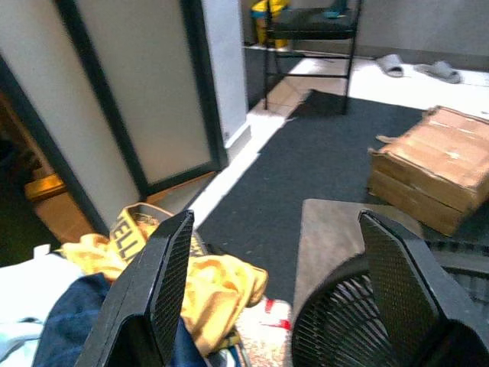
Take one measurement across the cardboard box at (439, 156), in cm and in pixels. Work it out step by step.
Real size: about 37.1 cm
Endpoints: (408, 213), (464, 114)
Apparent size = sqrt((464 - 408)^2 + (213 - 114)^2) = 114 px
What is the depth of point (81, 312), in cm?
21.8
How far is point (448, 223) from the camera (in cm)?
87.6
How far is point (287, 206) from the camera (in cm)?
105.5
